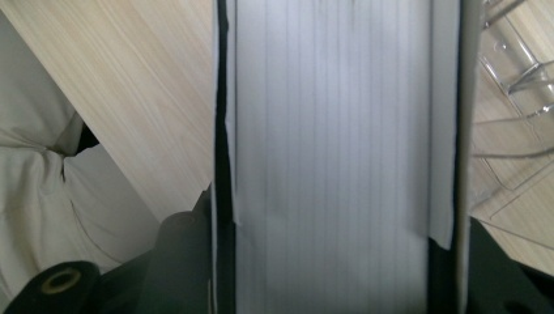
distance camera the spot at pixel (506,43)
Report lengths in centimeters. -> Approx. 27.7 cm.
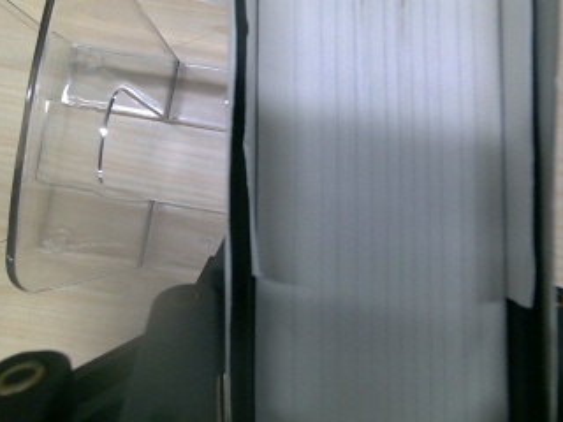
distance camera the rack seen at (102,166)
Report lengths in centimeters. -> Approx. 27.0 cm.
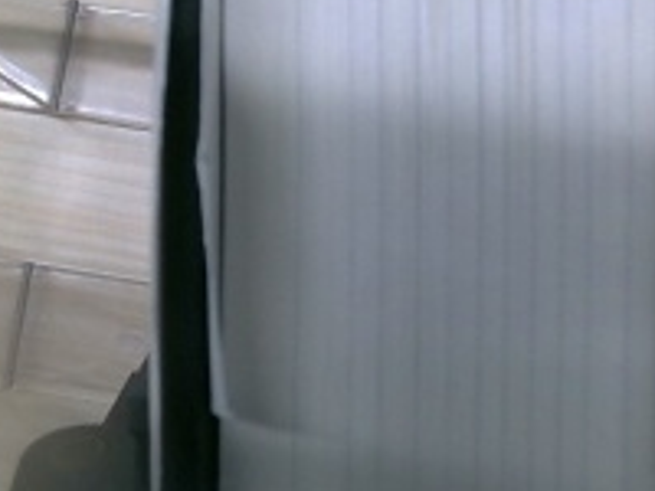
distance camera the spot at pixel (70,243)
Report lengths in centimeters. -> Approx. 26.0 cm.
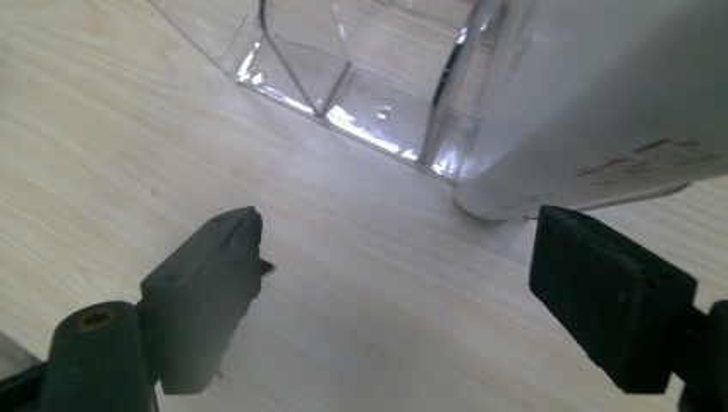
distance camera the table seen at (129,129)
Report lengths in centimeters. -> Approx. 29.0 cm.
